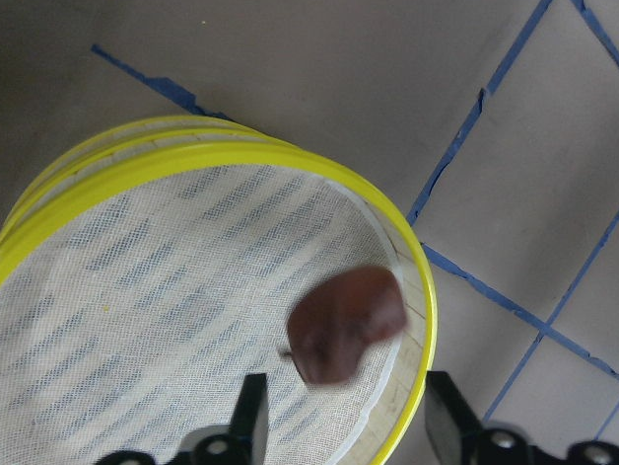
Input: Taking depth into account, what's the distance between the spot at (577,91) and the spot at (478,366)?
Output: Estimated: 27.8 cm.
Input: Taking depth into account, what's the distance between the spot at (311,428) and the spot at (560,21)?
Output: Estimated: 34.9 cm.
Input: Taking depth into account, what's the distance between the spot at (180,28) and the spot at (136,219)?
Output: Estimated: 11.7 cm.
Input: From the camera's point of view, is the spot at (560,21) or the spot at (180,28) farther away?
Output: My answer is the spot at (560,21).
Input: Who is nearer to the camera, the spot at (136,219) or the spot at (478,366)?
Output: The spot at (136,219) is in front.
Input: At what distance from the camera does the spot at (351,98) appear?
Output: Around 30.9 cm.
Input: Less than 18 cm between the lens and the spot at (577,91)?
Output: no
